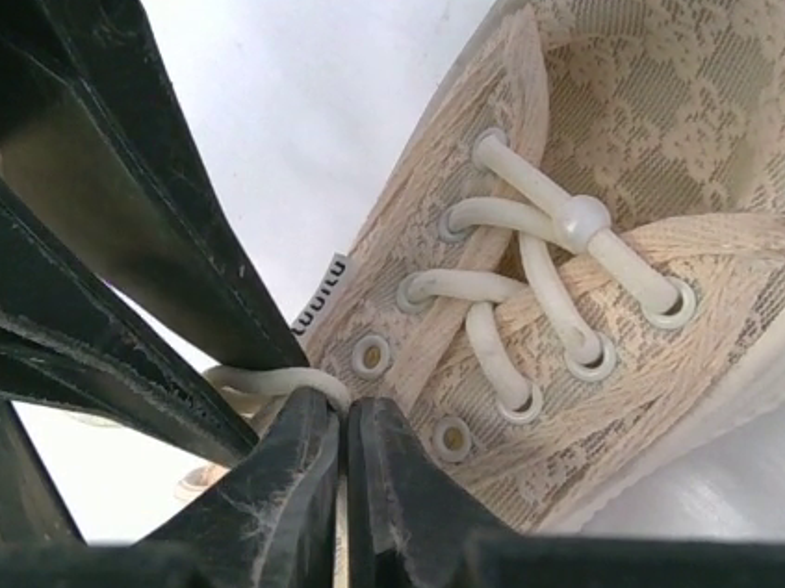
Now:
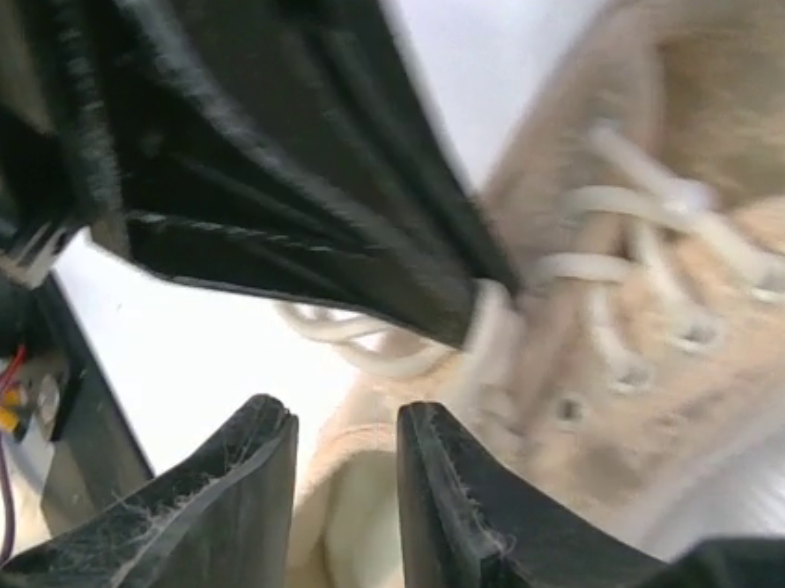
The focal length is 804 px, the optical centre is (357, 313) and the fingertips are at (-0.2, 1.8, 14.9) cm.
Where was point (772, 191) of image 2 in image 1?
[673, 209]
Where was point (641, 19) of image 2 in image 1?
[529, 23]
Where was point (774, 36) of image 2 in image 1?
[669, 44]
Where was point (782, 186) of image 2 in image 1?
[684, 203]
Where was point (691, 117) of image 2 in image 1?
[588, 127]
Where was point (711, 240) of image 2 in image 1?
[604, 261]
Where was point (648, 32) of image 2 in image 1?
[538, 37]
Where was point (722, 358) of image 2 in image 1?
[615, 386]
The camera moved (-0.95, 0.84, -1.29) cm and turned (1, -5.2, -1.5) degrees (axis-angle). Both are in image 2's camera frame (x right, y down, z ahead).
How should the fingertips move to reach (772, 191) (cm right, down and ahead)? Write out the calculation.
Same point in image 1: (673, 209)
Lens distortion: small
With the camera's turn undone = (673, 209) rotated by (-1, 5.2, 1.5) degrees = (762, 229)
Shift in y = 229 - 191 = 38 px
Pixels from centre = 229 - 313 = -84 px
Depth = (focal length * move down - pixels from centre * move ahead) / shift = (804 * 0.84 - (-84) * (-1.29)) / 38 = (675.36 - 108.36) / 38 = 567 / 38 = 14.9 cm
Right of the camera = (x - centre x) * depth / focal length = (772 - 357) * 14.9 / 804 = 7.7 cm
Down from the camera = (y - centre y) * depth / focal length = (191 - 313) * 14.9 / 804 = -2.3 cm
From the fingertips = (right, down, depth) - fingertips = (7.7, -2.3, 14.9) - (-0.2, 1.8, 14.9) = (7.9, -4.1, 0.0) cm
Between the fingers? no
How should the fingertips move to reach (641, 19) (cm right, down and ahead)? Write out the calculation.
Same point in image 1: (529, 23)
Lens distortion: small
With the camera's turn undone = (529, 23) rotated by (-1, 5.2, 1.5) degrees = (613, 38)
Shift in x = 613 - 641 = -28 px
Pixels from centre = 613 - 357 = 256 px
Depth = (focal length * move right - pixels from centre * move ahead) / shift = (804 * (-0.95) - 256 * (-1.29)) / (-28) = (-763.8 - (-330.24)) / (-28) = -433.56 / (-28) = 15.5 cm
Right of the camera = (x - centre x) * depth / focal length = (641 - 357) * 15.5 / 804 = 5.5 cm
Down from the camera = (y - centre y) * depth / focal length = (19 - 313) * 15.5 / 804 = -5.7 cm
From the fingertips = (right, down, depth) - fingertips = (5.5, -5.7, 15.5) - (-0.2, 1.8, 14.9) = (5.7, -7.5, 0.6) cm
Between the fingers? no
